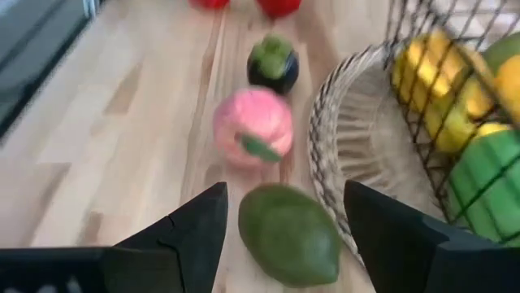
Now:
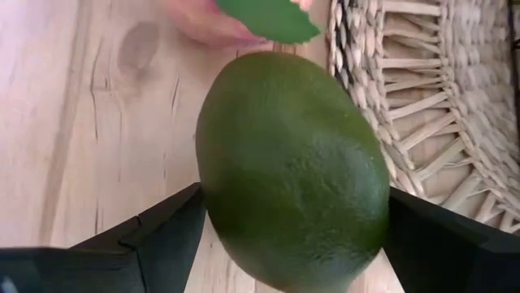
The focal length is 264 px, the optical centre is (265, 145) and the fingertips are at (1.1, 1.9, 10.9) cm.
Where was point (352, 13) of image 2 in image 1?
[318, 143]
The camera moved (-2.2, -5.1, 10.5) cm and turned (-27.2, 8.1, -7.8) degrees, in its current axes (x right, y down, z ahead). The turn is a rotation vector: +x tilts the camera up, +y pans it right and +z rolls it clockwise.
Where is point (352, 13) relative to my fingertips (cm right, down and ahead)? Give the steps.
In image 1: (318, 143)
Lens distortion: small
Corrected for the turn = (318, 143) rotated by (27.2, -8.1, 7.8) degrees = (292, 14)
Shift in x = 292 - 352 = -60 px
Pixels from centre = 292 - 265 = 27 px
Depth = (focal length * move right - pixels from centre * move ahead) / shift = (264 * (-2.2) - 27 * 10.5) / (-60) = (-580.8 - 283.5) / (-60) = -864.3 / (-60) = 14.4 cm
Right of the camera = (x - centre x) * depth / focal length = (352 - 265) * 14.4 / 264 = 4.7 cm
Down from the camera = (y - centre y) * depth / focal length = (13 - 145) * 14.4 / 264 = -7.2 cm
From the fingertips = (right, down, depth) - fingertips = (4.7, -7.2, 14.4) - (1.1, 1.9, 10.9) = (3.6, -9.1, 3.5) cm
Between the fingers? no
